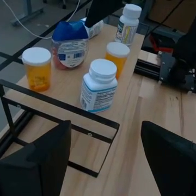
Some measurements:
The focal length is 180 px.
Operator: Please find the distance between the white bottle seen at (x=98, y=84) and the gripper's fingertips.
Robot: 153 mm
